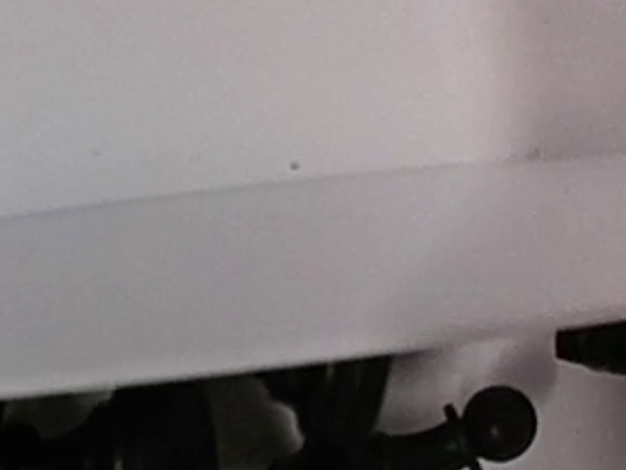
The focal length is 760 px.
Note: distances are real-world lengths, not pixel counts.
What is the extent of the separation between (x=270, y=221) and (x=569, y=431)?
50 mm

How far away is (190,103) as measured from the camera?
0.070 m

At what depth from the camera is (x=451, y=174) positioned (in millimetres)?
76

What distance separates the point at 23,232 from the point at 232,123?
2.3cm

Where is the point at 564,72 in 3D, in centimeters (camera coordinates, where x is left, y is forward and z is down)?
(-2.6, 7.5, -1.7)

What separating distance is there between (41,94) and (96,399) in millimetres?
31

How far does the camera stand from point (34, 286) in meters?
0.059

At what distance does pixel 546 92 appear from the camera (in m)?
0.075

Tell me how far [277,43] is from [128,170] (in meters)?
0.019

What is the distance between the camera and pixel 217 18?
2.67 inches

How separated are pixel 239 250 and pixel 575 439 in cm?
5.5

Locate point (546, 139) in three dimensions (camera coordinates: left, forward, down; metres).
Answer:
(-0.024, 0.077, -0.010)

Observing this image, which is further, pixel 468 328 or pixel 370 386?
pixel 370 386

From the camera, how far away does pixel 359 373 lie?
71mm

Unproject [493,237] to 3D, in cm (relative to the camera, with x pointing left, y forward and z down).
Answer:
(-1.5, 6.3, 0.0)

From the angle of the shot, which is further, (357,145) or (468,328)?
(357,145)

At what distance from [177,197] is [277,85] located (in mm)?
14

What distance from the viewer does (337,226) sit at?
0.219ft

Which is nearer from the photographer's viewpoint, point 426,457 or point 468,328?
point 468,328

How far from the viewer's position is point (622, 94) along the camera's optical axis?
0.077 meters

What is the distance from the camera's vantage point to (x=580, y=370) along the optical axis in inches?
3.45
